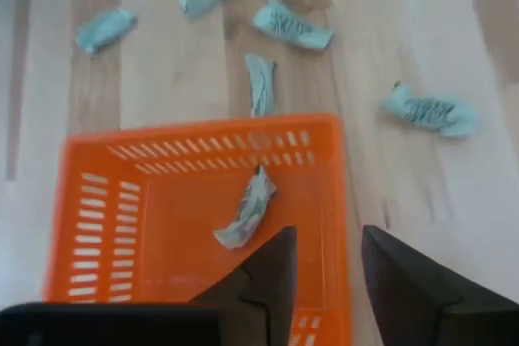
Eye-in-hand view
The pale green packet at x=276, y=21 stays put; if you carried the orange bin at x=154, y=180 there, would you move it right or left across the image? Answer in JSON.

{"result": "right"}

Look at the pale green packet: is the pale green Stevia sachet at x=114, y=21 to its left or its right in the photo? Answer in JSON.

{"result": "left"}

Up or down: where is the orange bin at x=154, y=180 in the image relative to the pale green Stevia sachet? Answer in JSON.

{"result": "down"}

